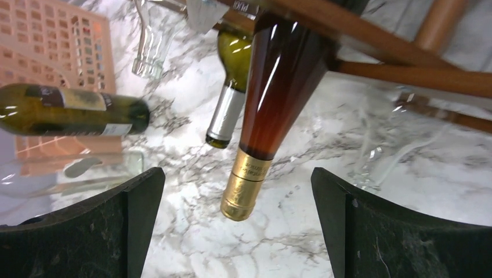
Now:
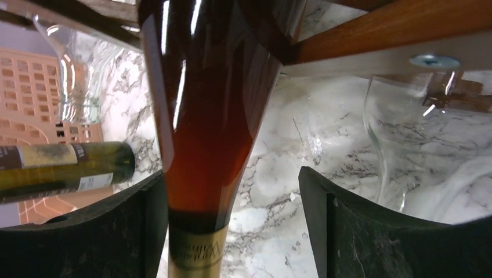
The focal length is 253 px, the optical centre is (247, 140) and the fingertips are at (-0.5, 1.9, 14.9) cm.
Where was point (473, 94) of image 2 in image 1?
[423, 104]
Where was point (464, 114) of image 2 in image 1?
[415, 115]
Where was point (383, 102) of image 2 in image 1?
[370, 100]
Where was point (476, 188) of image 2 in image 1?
[413, 161]
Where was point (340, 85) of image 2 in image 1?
[341, 83]
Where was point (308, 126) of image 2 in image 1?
[313, 109]
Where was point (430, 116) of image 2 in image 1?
[396, 114]
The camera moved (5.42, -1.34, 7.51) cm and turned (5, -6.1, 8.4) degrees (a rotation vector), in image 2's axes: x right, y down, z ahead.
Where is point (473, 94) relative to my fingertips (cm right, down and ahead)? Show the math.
Same point in image 1: (423, 104)
Lens distortion: small, but the shift is too small to rely on once the turn is undone
Depth: about 15.7 cm
Right of the camera: about 14.3 cm
Down from the camera: about -2.9 cm
From the fingertips = (right, down, depth) - fingertips = (14.3, -2.9, 15.7) - (-0.5, 1.9, 14.9) = (14.8, -4.8, 0.8) cm
If I closed now, would that point be between the fingertips? no
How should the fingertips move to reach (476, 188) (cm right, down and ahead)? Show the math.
Same point in image 1: (413, 161)
Lens distortion: small
With the camera's turn undone = (413, 161) rotated by (-5, 6.1, -8.4) degrees = (459, 157)
Disparity in y = 157 - 188 = -31 px
Pixels from centre = 157 - 140 = 17 px
Depth = (focal length * move down - pixels from centre * move ahead) / disparity = (253 * (-1.34) - 17 * 7.51) / (-31) = (-339.02 - 127.67) / (-31) = -466.69 / (-31) = 15.1 cm
Right of the camera: about 13.9 cm
Down from the camera: about 2.9 cm
From the fingertips = (right, down, depth) - fingertips = (13.9, 2.9, 15.1) - (-0.5, 1.9, 14.9) = (14.4, 1.0, 0.2) cm
If I closed now, would that point be between the fingertips? no
